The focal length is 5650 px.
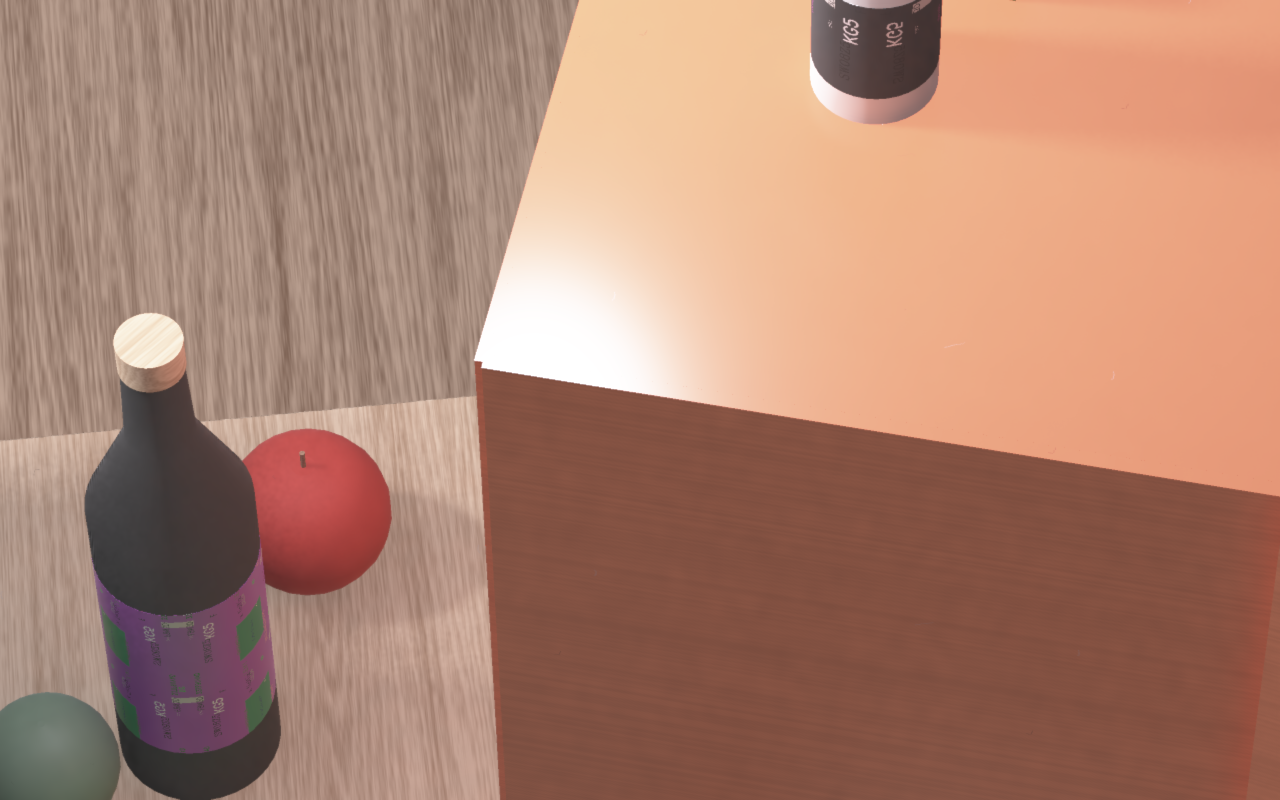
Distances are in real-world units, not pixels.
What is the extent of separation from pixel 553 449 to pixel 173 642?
1.511 feet

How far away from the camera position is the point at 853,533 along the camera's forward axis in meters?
2.12

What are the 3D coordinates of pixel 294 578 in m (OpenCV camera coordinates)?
(-0.163, 0.084, 2.672)

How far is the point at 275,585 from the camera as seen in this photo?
268.4 cm

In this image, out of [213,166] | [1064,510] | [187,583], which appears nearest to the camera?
[1064,510]

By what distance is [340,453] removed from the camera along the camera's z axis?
2676 millimetres

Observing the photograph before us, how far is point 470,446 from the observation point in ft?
9.07

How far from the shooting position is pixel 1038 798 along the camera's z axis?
7.345ft

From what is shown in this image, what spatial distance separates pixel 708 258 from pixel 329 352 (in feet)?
5.68

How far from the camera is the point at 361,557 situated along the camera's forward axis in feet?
8.78

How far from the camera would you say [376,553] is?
8.812 ft

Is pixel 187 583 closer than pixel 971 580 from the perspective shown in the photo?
No

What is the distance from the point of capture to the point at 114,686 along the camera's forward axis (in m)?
2.60

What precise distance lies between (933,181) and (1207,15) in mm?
137

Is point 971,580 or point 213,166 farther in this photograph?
point 213,166

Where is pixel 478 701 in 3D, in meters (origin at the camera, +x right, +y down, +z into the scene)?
(-0.076, 0.143, 2.673)

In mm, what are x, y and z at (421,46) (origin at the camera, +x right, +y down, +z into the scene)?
(-155, -250, 4002)

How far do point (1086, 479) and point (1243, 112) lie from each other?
181 millimetres

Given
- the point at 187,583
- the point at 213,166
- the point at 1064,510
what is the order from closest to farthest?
the point at 1064,510 < the point at 187,583 < the point at 213,166

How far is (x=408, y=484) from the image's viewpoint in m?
2.75

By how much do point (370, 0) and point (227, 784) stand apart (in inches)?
57.82

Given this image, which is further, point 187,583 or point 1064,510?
point 187,583

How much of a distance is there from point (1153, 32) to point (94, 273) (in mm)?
1788
